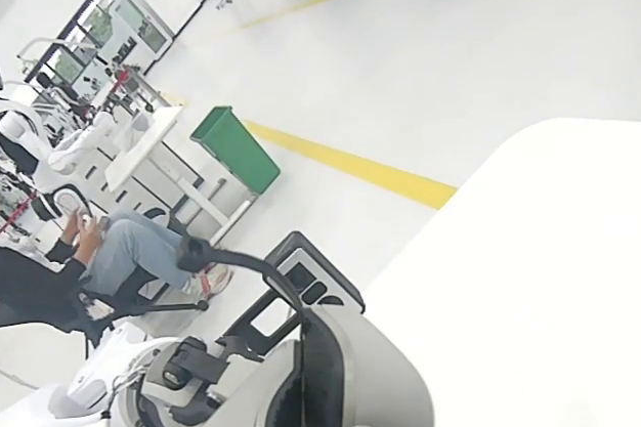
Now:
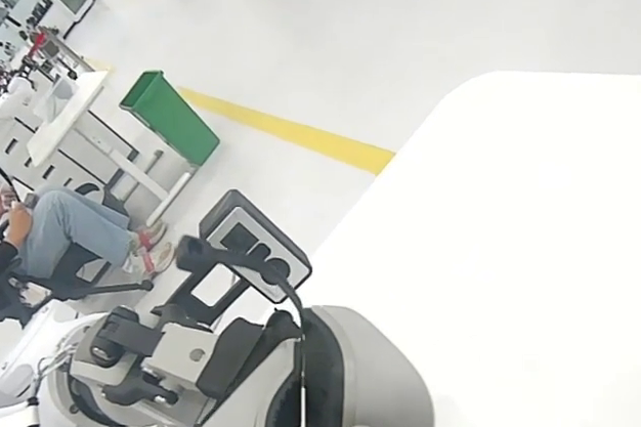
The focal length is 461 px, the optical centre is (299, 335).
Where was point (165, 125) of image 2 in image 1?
[230, 155]
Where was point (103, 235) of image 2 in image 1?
[166, 258]
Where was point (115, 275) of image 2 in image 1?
[173, 295]
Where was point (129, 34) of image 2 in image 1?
[203, 71]
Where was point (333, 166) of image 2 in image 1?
[389, 198]
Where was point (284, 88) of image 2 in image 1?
[345, 122]
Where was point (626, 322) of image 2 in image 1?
out of view
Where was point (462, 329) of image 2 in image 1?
[511, 371]
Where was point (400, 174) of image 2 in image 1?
[456, 213]
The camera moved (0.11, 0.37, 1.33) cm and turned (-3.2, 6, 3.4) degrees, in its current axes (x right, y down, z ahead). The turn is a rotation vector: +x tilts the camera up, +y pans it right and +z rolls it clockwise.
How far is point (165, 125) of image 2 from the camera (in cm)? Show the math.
Match in image 1: (230, 155)
Lens distortion: small
Corrected for the turn = (230, 155) rotated by (3.2, -6, -3.4) degrees = (165, 126)
Shift in y = 126 - 125 = 1 px, too small to triangulate
Estimated depth ≈ 235.1 cm
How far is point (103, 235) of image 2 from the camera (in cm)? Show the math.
Match in image 1: (166, 258)
Lens distortion: small
Corrected for the turn = (166, 258) rotated by (3.2, -6, -3.4) degrees = (105, 238)
Shift in y = 238 - 235 = 3 px, too small to triangulate
Estimated depth ≈ 207.5 cm
